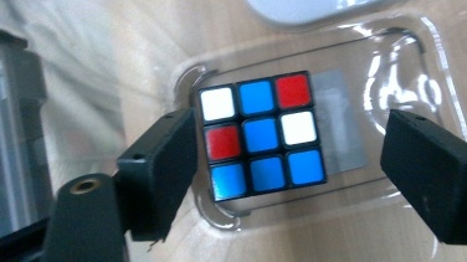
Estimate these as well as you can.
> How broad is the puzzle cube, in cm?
5.5 cm
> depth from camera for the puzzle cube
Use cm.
13.2 cm
